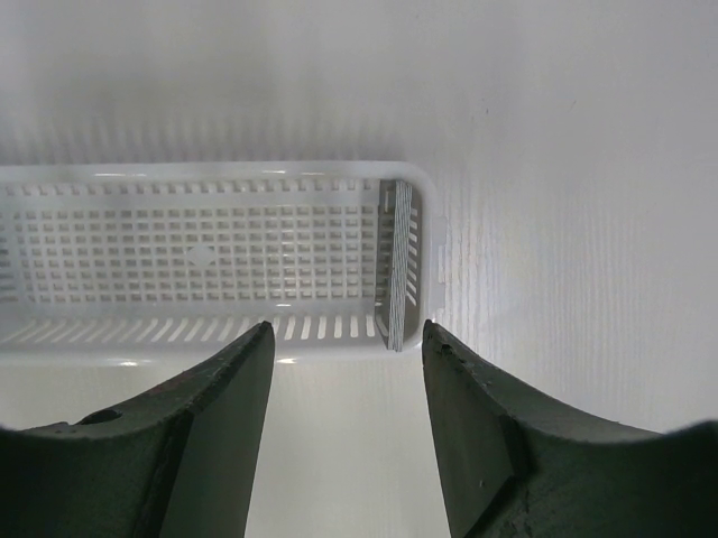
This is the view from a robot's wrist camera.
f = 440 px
> fingertips to the cards located at x=395, y=263 under 0.065 m?
no
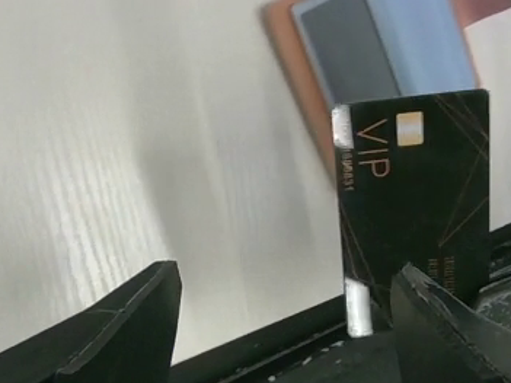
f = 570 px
> fingertips to the black card located at x=417, y=192 under 0.095 m?
yes
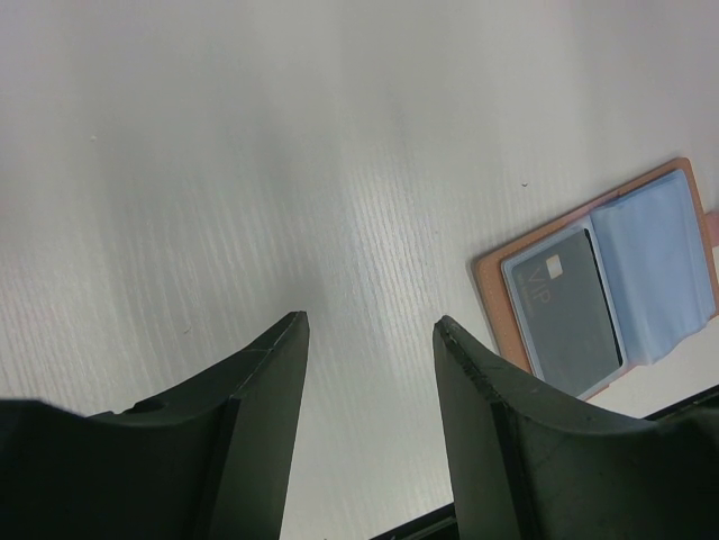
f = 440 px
> fingertips to the card holder located at x=657, y=269 under 0.3 m?
yes
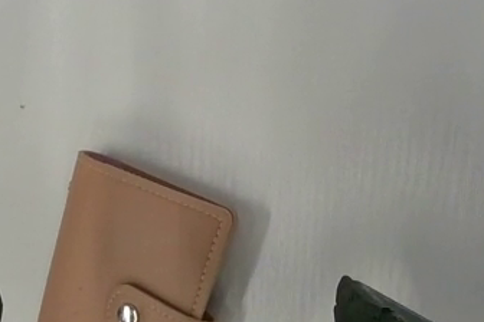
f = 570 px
> fingertips to the card holder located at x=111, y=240 under 0.16 m?
yes
